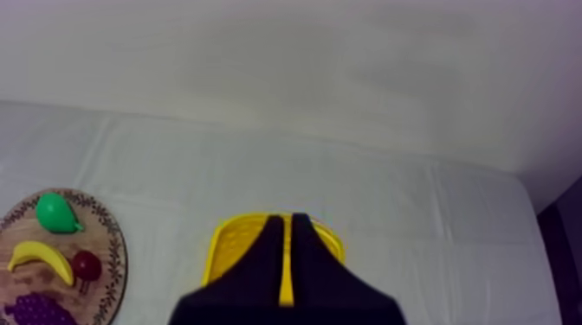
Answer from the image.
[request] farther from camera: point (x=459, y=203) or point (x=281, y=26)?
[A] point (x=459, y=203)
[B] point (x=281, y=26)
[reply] A
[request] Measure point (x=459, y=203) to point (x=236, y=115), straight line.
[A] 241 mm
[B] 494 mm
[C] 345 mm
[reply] B
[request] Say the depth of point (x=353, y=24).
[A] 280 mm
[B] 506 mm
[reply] B
